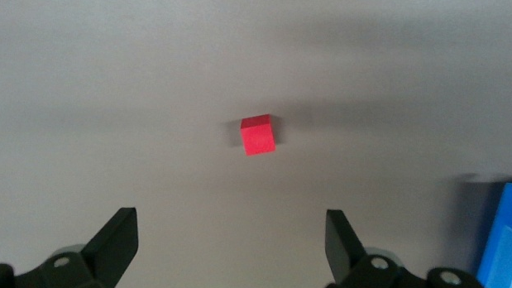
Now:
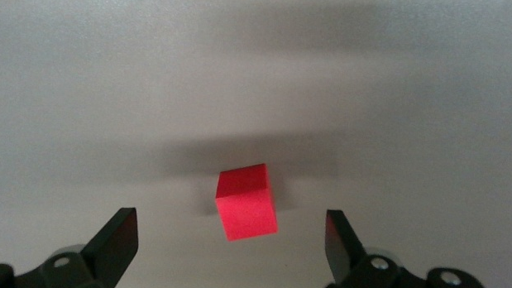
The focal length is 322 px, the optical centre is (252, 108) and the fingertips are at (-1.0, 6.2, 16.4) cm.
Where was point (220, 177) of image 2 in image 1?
[245, 120]
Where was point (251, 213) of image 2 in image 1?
[262, 138]
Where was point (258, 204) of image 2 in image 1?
[267, 134]
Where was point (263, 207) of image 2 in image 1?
[269, 135]
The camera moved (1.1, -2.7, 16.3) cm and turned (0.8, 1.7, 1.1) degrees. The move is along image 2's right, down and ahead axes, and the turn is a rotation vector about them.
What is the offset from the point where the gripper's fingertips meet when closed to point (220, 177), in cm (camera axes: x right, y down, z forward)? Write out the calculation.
Same point in image 1: (245, 120)
Lens distortion: small
Without the rotation = (245, 120) rotated by (-0.8, -1.7, -1.1) degrees = (236, 125)
Shift in y = 125 - 177 = -52 px
Pixels from centre = 125 - 108 = 17 px
Depth = (focal length × move down - pixels from centre × move ahead) / shift = (322 × (-2.7) - 17 × 16.3) / (-52) = (-869.4 - 277.1) / (-52) = -1146.5 / (-52) = 22.0 cm
Right of the camera = (x - centre x) × depth / focal length = (220 - 252) × 22.0 / 322 = -2.2 cm
Down from the camera = (y - centre y) × depth / focal length = (177 - 108) × 22.0 / 322 = 4.7 cm
From the fingertips = (right, down, depth) - fingertips = (-2.2, 4.7, 22.0) - (-1.0, 6.2, 16.4) = (-1.2, -1.5, 5.6) cm
Is that point where the fingertips would close? no
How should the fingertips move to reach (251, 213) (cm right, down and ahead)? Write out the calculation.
Same point in image 1: (262, 138)
Lens distortion: small
Without the rotation = (262, 138) rotated by (-0.8, -1.7, -1.1) degrees = (253, 142)
Shift in y = 142 - 213 = -71 px
Pixels from centre = 142 - 108 = 34 px
Depth = (focal length × move down - pixels from centre × move ahead) / shift = (322 × (-2.7) - 34 × 16.3) / (-71) = (-869.4 - 554.2) / (-71) = -1423.6 / (-71) = 20.1 cm
Right of the camera = (x - centre x) × depth / focal length = (251 - 252) × 20.1 / 322 = -0.1 cm
Down from the camera = (y - centre y) × depth / focal length = (213 - 108) × 20.1 / 322 = 6.6 cm
From the fingertips = (right, down, depth) - fingertips = (-0.1, 6.6, 20.1) - (-1.0, 6.2, 16.4) = (0.9, 0.4, 3.7) cm
Is that point where the fingertips would close? no
